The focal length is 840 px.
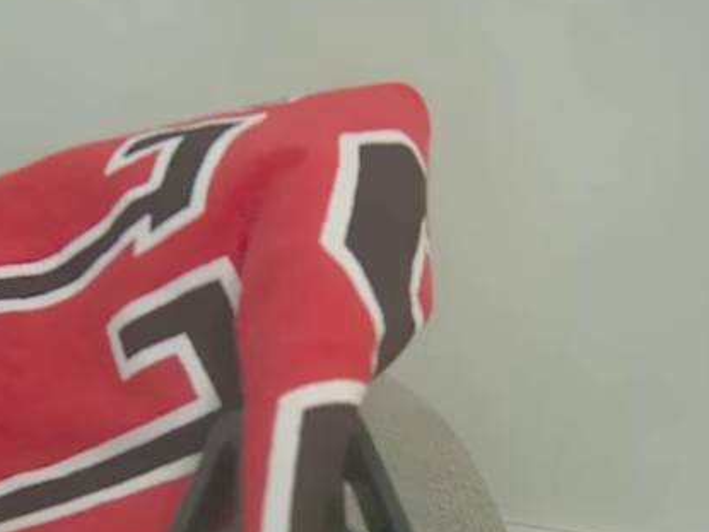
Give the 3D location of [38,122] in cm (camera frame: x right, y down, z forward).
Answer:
(-14.1, -6.4, 38.5)

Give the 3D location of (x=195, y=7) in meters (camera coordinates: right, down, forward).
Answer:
(-0.067, -0.107, 0.372)

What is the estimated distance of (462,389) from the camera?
52.8 centimetres

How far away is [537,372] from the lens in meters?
0.53

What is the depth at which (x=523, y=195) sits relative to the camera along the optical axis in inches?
17.82

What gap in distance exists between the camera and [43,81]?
14.83 inches

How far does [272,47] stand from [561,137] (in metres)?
0.15

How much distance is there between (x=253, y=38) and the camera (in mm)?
384

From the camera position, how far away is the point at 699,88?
1.415ft

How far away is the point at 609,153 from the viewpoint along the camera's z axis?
1.459 feet

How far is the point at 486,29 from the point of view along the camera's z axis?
1.312ft

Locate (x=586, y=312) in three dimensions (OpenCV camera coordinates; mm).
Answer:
(137, 27, 505)

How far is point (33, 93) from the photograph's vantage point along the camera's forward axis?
378 mm
